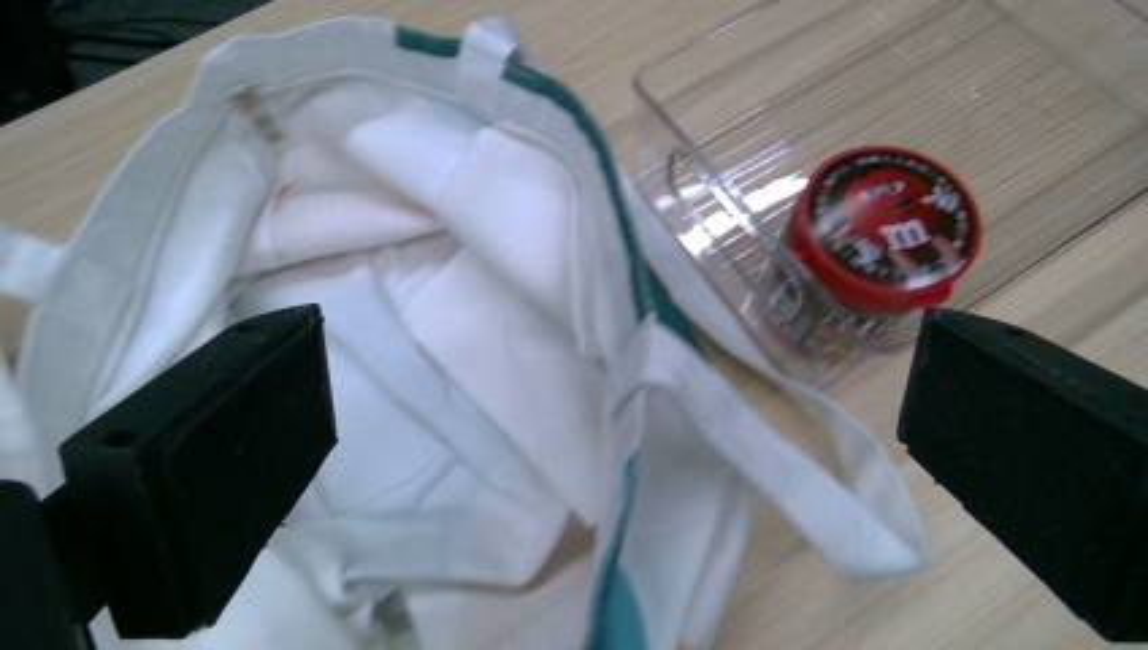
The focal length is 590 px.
Q: Which vertical line of a 3x3 composition grid lies farther from the round red-rimmed candy tin located at (x=884, y=234): right or left?
1) left
2) right
A: 1) left
Q: Drag the round red-rimmed candy tin located at (x=884, y=234) horizontally toward the nearest side edge of the frame. Which of its sides is at the front, left or right?
1) right
2) left
A: 1) right
